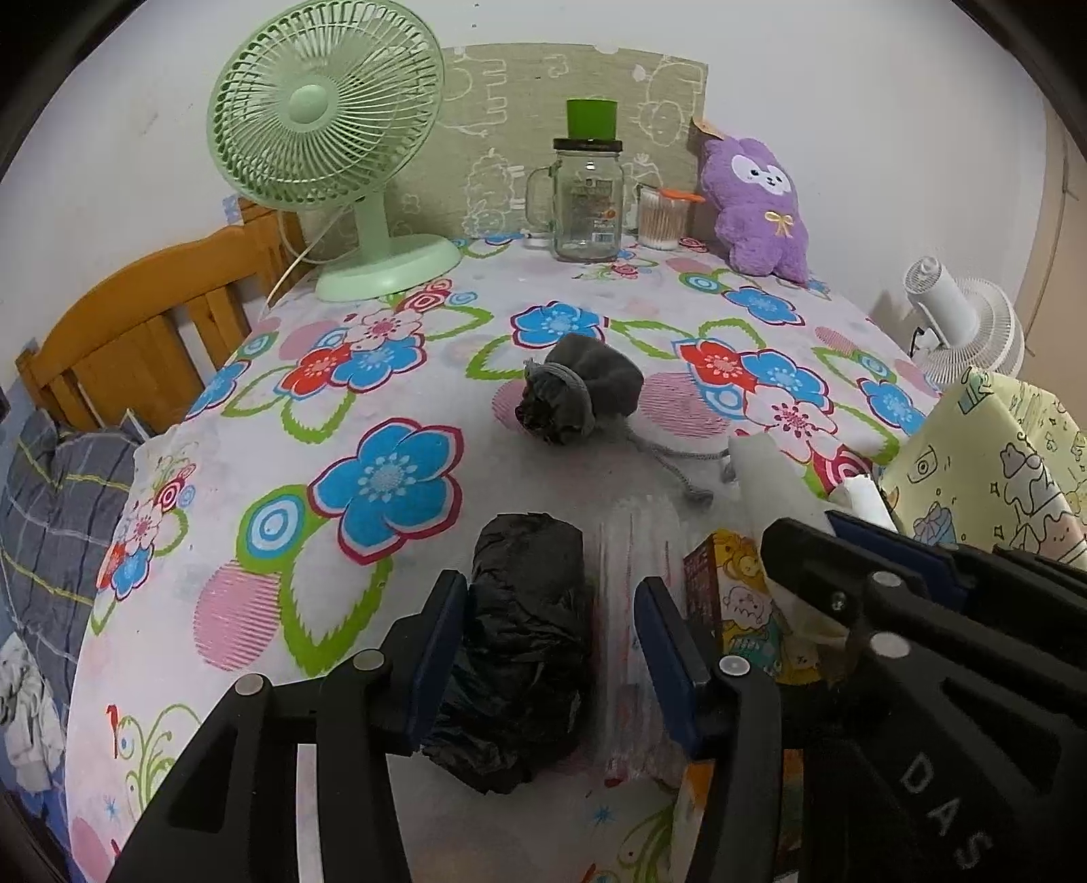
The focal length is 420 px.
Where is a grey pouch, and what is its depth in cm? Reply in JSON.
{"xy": [583, 384], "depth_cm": 19.4}
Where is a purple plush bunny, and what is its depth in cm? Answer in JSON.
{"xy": [745, 182], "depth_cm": 37.1}
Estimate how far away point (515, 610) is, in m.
0.112
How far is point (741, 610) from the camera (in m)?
0.119
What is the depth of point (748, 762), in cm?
4.6
